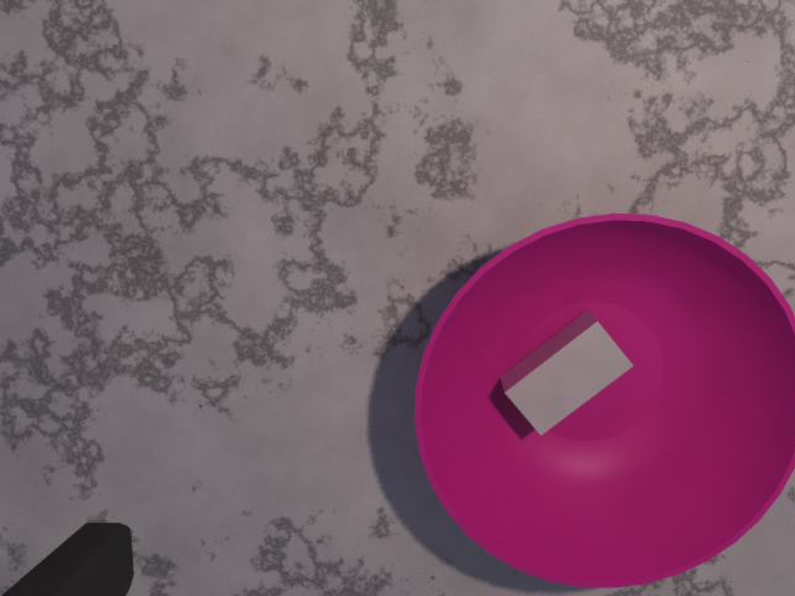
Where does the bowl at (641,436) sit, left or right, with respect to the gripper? right
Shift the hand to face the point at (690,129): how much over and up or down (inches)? right by 4.9; up by 2.6
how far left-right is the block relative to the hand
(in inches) right by 2.4
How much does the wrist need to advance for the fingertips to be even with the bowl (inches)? 11.8
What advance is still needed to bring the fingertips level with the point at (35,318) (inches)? 12.0
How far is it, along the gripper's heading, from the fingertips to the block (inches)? 10.8
